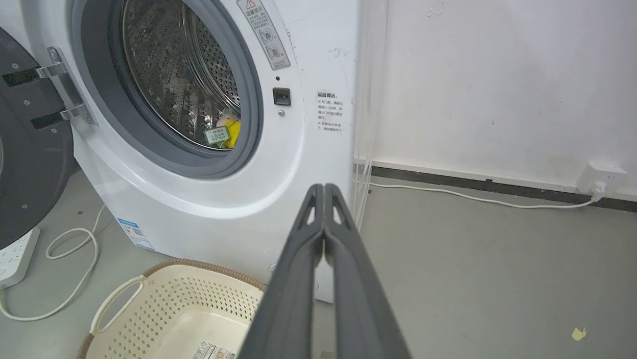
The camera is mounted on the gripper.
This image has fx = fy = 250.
1. So is the spot at pixel (116,162) further from the camera than 800 mm, would you say?
no
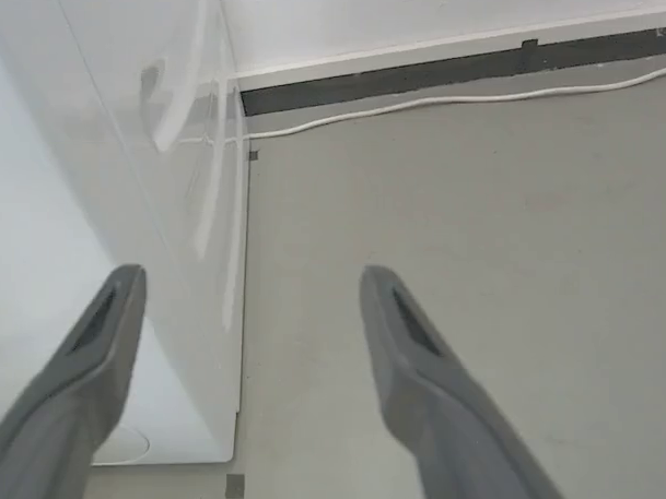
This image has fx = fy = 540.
2. So is the spot at pixel (76,49) further from the camera than 170 mm, would you say?
yes
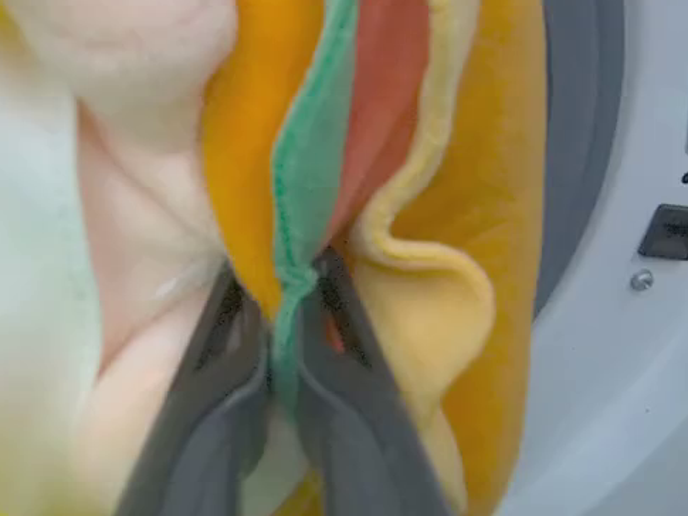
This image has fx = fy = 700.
3. So is the spot at pixel (650,138) further from the camera than 500 mm, would you say?
no
